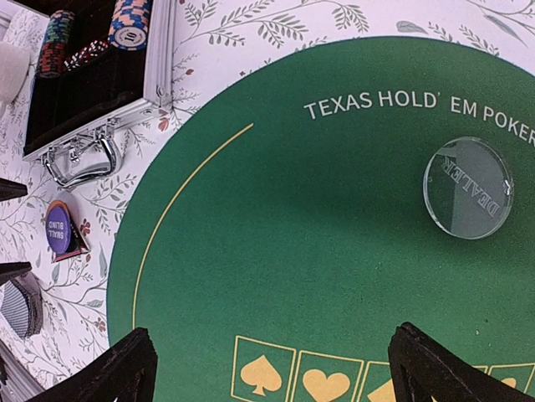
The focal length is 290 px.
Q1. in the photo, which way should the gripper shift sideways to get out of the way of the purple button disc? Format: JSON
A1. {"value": "right"}

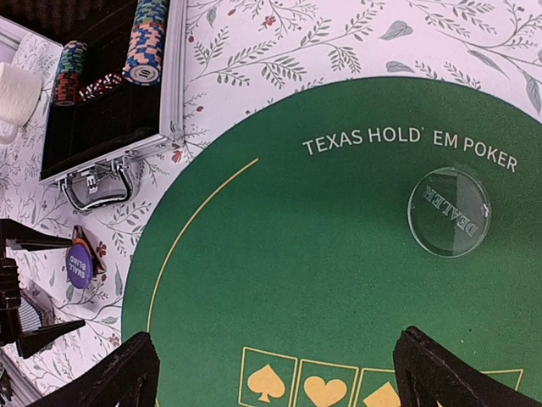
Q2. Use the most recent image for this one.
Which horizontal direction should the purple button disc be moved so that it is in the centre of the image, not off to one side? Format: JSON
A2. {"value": "right"}

